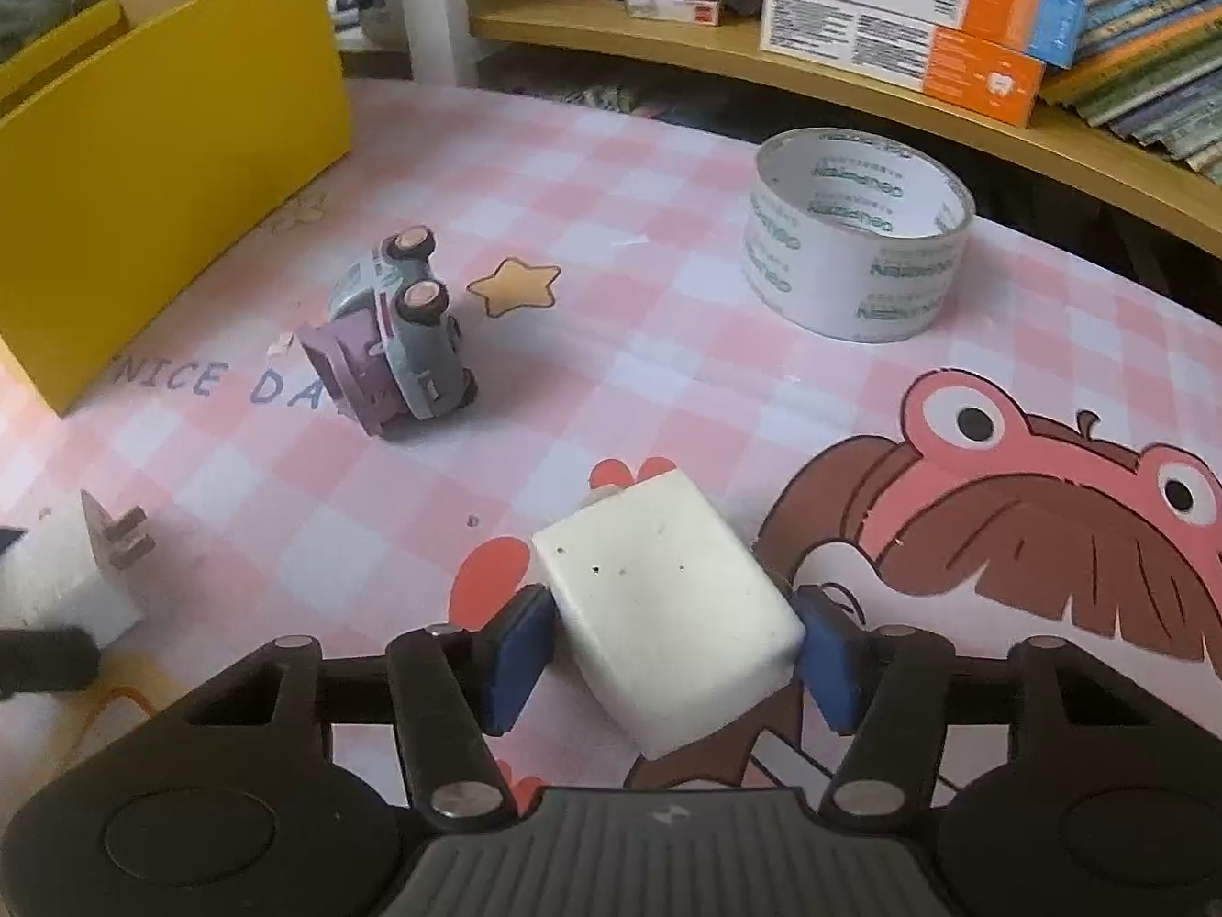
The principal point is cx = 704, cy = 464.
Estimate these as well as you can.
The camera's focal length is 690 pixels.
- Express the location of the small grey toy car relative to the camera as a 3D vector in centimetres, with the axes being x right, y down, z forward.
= -7.7, -2.4, 17.6
